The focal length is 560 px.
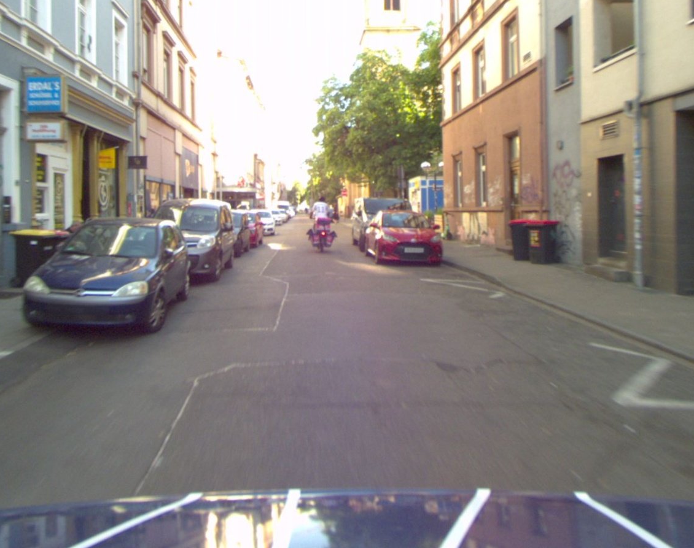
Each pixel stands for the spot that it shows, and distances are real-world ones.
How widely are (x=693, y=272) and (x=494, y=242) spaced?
29.5ft

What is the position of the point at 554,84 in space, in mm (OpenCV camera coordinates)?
(5072, -4734, 13970)

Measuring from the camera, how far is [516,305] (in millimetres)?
10175

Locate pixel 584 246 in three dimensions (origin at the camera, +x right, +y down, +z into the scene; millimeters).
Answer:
(5129, -658, 12853)

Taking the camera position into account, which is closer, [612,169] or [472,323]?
[472,323]

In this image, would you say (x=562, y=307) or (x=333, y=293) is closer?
(x=562, y=307)

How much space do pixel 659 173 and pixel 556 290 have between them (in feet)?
8.93

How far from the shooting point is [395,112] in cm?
3691

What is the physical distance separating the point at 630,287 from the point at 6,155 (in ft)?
39.6

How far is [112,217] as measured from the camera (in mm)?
16395

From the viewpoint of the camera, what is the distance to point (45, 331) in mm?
6268

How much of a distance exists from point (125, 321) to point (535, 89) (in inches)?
496

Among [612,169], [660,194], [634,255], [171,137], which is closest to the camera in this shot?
[660,194]

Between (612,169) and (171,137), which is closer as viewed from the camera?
(612,169)

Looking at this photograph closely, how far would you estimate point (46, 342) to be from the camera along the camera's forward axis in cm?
676

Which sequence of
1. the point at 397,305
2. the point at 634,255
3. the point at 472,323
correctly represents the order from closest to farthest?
the point at 472,323 → the point at 397,305 → the point at 634,255

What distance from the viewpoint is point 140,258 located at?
7.59 meters

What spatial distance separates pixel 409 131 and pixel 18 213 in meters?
27.7

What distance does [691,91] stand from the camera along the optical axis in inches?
363

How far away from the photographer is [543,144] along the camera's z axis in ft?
48.0

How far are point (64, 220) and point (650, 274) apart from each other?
12433 mm

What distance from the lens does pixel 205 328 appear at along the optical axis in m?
7.84

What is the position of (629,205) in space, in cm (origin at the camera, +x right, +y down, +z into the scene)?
(527, -135, 1110)
